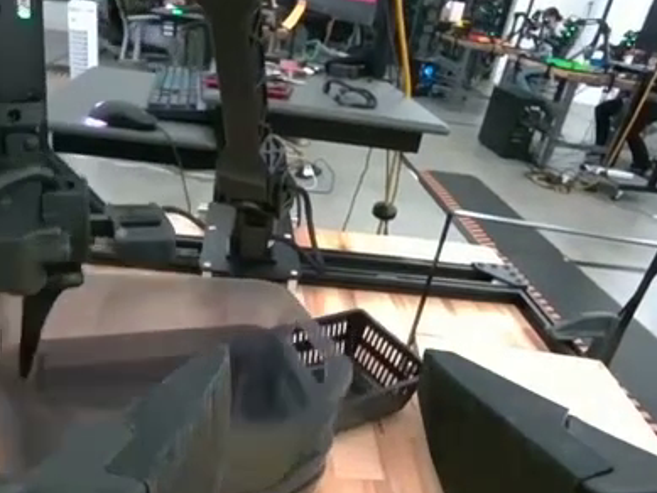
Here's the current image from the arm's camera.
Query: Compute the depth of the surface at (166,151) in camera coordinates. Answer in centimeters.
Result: 96.2 centimeters
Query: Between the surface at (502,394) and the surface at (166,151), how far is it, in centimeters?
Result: 95.5 centimeters
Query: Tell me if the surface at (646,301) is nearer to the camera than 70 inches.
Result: No
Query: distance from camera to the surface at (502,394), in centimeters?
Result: 8.2 centimeters
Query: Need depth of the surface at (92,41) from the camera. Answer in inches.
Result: 121.6 inches
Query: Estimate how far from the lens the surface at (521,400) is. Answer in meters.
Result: 0.080 meters
